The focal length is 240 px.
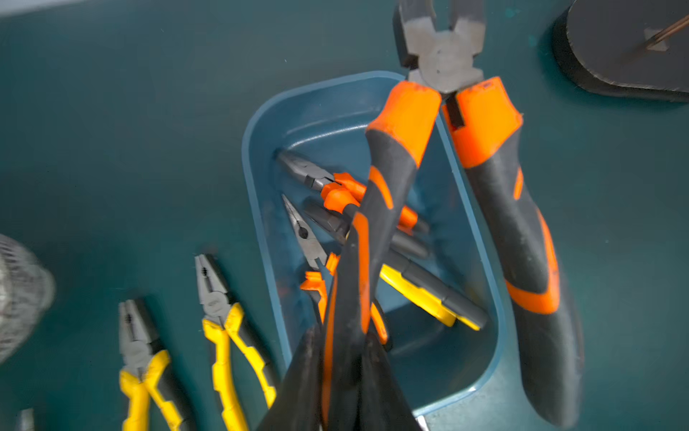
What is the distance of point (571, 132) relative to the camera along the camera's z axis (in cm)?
28.1

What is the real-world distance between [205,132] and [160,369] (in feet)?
0.694

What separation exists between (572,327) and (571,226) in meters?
0.256

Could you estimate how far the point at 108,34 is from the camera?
265 mm

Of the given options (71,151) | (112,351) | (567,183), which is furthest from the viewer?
(567,183)

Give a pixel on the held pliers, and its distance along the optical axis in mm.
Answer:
[446, 71], 76 mm

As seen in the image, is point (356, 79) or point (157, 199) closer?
point (356, 79)

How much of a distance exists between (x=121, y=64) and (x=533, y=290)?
0.390 m

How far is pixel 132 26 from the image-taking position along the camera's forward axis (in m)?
0.267

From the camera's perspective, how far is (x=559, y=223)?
0.264 metres

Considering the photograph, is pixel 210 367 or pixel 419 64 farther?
pixel 210 367

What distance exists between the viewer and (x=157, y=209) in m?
0.241

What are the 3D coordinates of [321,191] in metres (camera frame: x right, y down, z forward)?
(-0.019, -0.016, 0.239)

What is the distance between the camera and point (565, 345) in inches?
3.18

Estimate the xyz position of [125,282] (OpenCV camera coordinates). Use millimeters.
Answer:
(-205, 66, 230)

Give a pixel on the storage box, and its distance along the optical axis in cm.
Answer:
[251, 178], 18.3 cm

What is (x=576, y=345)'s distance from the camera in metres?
0.082

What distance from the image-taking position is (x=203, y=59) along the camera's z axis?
267mm

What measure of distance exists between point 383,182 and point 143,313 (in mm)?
261
